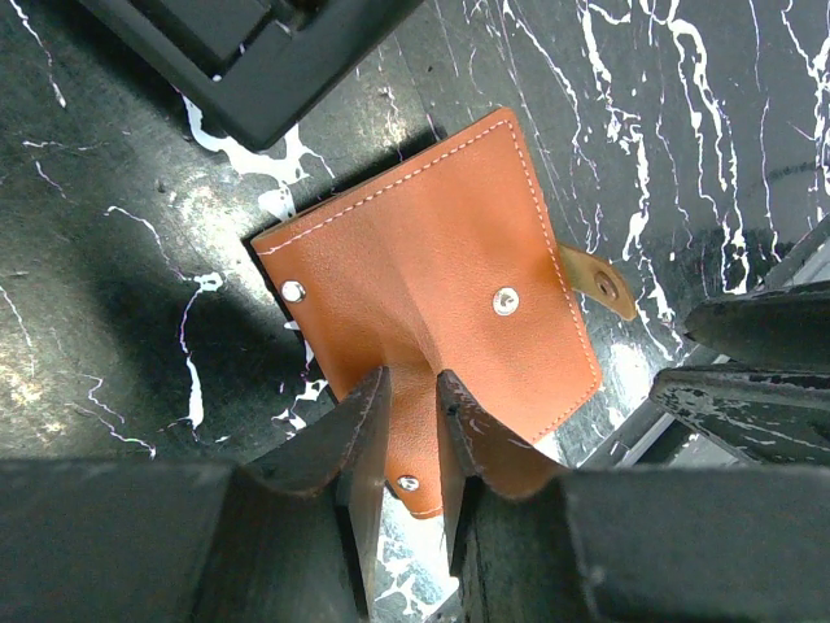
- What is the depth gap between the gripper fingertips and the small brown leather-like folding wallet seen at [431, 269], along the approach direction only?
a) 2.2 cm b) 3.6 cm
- a)
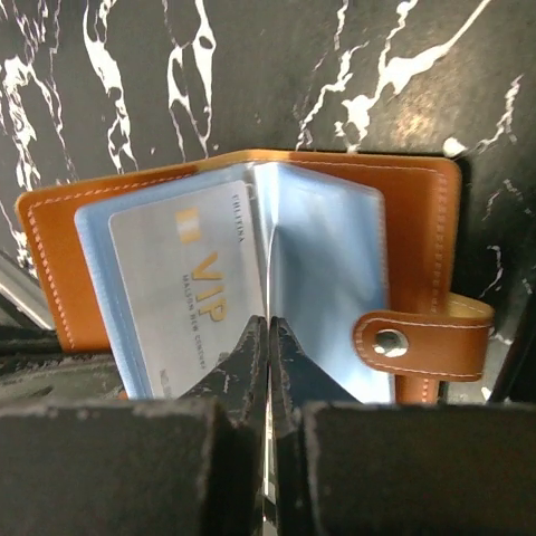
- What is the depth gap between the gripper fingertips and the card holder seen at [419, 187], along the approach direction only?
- 1.9 cm
